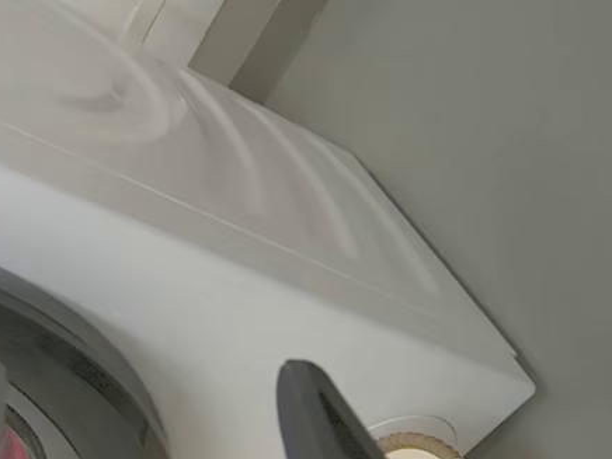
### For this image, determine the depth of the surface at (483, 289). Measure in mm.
Approx. 655 mm.

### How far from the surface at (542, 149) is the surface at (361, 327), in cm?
Approx. 28.6 cm.

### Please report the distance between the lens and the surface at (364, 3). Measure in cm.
Approx. 99.1 cm.

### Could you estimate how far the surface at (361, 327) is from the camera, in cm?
Approx. 47.3 cm.

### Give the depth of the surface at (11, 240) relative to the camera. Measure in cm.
Approx. 36.2 cm.

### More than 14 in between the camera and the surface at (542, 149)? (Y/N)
Y.

